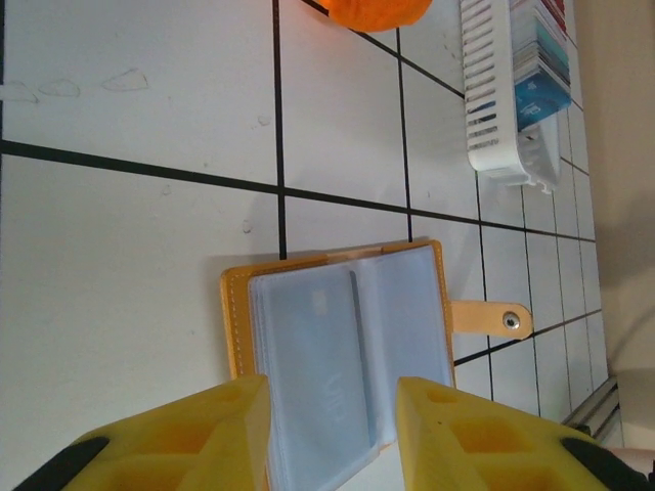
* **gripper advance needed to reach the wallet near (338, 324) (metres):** 0.08
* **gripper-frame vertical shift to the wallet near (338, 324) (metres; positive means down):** 0.04
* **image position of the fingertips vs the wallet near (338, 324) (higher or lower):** lower
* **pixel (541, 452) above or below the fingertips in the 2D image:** below
